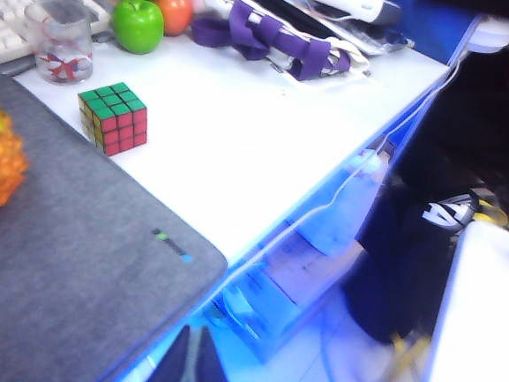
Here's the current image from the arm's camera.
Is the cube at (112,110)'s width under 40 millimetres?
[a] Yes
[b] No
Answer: [b]
